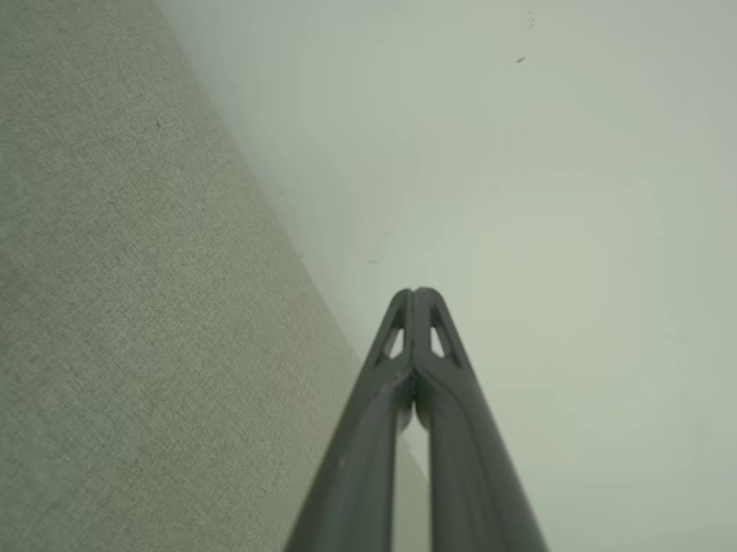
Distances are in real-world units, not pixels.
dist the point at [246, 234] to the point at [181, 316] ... 117mm.
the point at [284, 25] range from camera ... 395mm.
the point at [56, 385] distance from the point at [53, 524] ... 56mm.
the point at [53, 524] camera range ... 188mm.
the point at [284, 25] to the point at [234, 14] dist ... 46mm.
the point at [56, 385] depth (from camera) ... 199mm.
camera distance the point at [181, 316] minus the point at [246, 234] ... -99mm.
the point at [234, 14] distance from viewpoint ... 395mm.
